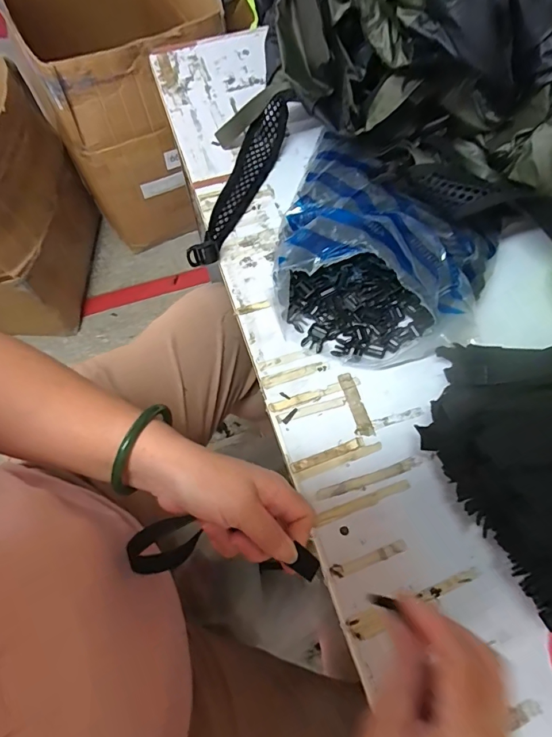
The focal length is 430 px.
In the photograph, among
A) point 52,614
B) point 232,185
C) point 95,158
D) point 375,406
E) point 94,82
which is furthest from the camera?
point 95,158

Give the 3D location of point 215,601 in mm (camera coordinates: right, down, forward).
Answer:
(-76, 293, 544)

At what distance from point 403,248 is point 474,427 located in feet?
0.543

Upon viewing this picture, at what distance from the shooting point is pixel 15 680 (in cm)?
20.3

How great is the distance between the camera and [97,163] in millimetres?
1036

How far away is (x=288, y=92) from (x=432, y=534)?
19.36 inches

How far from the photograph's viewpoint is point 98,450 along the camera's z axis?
31.5 centimetres

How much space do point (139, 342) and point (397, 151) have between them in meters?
0.373

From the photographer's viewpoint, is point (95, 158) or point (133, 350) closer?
point (133, 350)

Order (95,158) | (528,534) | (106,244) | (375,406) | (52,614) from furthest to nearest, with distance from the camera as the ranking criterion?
(106,244)
(95,158)
(375,406)
(528,534)
(52,614)

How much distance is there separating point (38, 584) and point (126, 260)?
127.0 cm

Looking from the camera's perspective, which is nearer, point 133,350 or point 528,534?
point 528,534

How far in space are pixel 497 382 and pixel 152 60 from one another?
637mm

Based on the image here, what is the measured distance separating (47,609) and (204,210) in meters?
0.437

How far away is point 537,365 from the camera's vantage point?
33.2 centimetres

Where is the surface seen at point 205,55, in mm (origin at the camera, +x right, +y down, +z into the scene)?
(-102, -451, 624)

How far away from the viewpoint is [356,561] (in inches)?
15.24

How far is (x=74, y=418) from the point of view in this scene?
31.3 centimetres

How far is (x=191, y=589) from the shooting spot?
54.6 cm

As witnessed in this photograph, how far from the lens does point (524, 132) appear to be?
398mm

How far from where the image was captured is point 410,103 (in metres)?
0.400

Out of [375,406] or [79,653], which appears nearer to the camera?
[79,653]

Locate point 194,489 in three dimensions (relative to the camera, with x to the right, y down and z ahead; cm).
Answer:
(-5.7, 8.4, 30.3)
